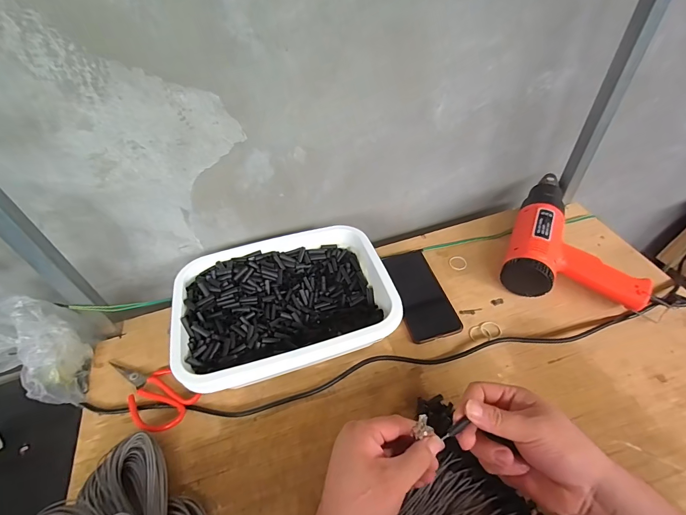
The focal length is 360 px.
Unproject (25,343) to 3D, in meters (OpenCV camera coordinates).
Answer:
(-0.403, 0.109, 0.452)

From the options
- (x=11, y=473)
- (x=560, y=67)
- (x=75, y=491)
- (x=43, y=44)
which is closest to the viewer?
(x=43, y=44)

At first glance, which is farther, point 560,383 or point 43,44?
point 560,383

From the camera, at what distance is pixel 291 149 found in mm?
546

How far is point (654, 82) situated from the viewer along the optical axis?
0.720m

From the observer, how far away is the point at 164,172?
50.9 centimetres

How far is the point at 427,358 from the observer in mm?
498

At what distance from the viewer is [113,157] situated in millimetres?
476

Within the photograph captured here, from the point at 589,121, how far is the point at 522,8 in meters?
0.221

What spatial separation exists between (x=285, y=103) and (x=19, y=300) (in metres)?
0.431

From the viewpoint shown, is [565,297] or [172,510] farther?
[565,297]

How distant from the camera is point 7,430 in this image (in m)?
0.527

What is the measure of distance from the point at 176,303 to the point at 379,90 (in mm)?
419

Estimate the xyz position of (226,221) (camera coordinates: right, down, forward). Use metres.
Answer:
(-0.192, -0.059, 0.588)

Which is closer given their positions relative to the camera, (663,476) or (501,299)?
(663,476)

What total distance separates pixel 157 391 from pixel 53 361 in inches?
5.50

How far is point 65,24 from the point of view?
14.61 inches

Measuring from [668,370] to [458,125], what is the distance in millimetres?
459

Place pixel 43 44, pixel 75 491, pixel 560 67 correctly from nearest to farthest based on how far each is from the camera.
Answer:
1. pixel 43 44
2. pixel 75 491
3. pixel 560 67

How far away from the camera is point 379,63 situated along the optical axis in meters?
0.499

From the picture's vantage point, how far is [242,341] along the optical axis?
1.539 ft

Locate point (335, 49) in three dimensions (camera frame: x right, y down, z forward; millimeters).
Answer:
(-10, -273, 468)

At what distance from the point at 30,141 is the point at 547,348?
71.1 centimetres
